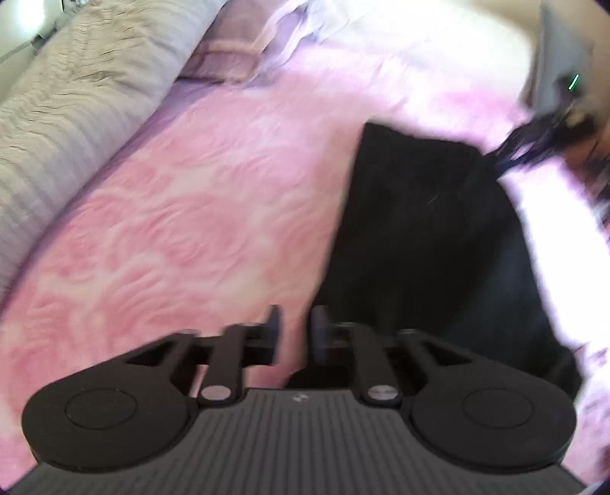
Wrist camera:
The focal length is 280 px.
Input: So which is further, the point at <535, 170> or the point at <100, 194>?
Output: the point at <535, 170>
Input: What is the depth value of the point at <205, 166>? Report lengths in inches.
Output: 11.7 in
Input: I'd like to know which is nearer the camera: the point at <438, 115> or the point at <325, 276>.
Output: the point at <325, 276>
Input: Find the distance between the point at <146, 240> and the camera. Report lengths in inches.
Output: 9.2 in
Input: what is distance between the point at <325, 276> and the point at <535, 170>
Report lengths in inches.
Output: 16.2 in
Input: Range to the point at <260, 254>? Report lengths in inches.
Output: 9.1 in
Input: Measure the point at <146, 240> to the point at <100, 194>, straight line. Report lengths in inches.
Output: 4.6 in
